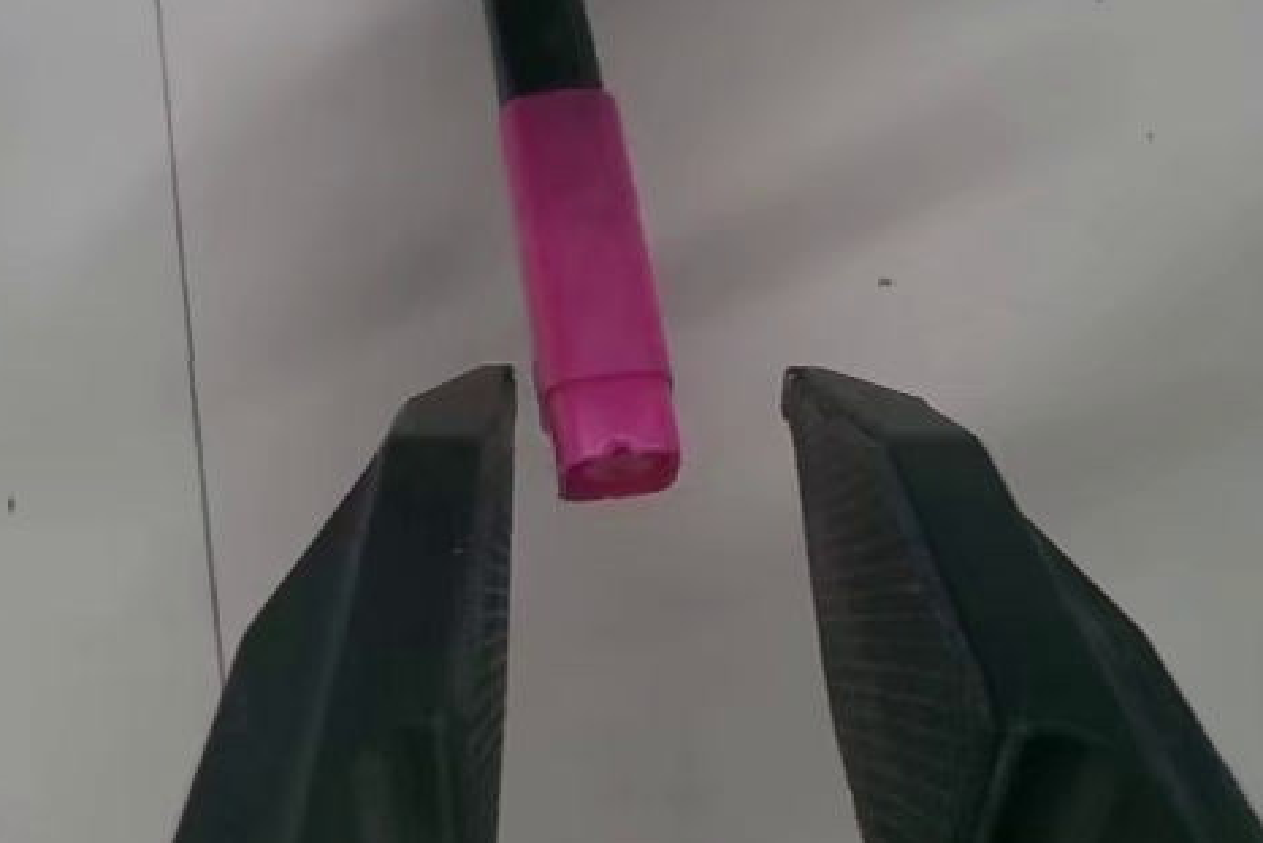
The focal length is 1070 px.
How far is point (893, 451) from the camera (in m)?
0.077
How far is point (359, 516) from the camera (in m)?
0.075
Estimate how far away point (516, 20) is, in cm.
11.3
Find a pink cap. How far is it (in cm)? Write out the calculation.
Pixel: (600, 364)
Edges: (527, 302), (650, 285)
Size in the image = √((650 − 527)² + (302 − 285)²) = 124 px
Real size ≈ 1.2 cm
Depth = focal length × real size ÷ size in the image = 1070 × 1.2 ÷ 124 = 10.4 cm
